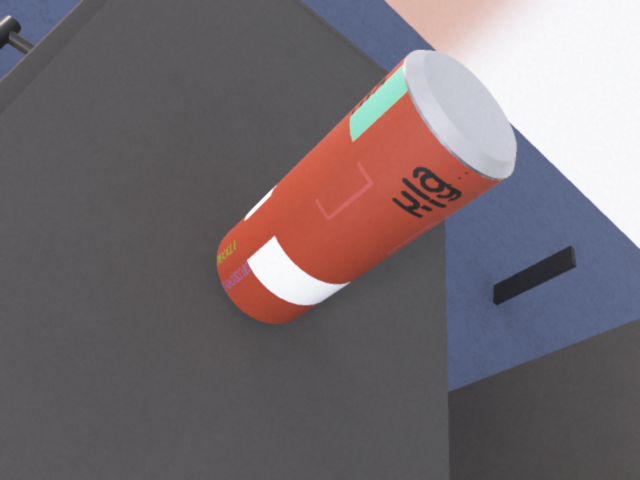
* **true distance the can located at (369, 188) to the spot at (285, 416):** 11.4 centimeters
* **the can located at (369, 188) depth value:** 18.0 centimeters
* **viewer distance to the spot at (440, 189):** 17.2 centimeters
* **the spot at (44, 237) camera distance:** 20.8 centimeters
